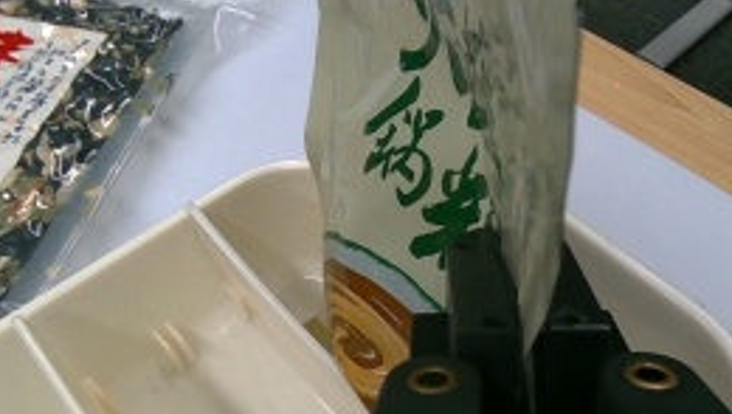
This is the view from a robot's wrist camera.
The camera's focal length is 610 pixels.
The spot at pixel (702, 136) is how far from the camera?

~11.1 in

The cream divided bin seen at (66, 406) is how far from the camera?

~7.0 in

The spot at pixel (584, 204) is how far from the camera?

~9.4 in

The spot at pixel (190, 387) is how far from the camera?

~7.6 in

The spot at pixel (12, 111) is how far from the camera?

~10.0 in

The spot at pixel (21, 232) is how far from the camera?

~8.8 in

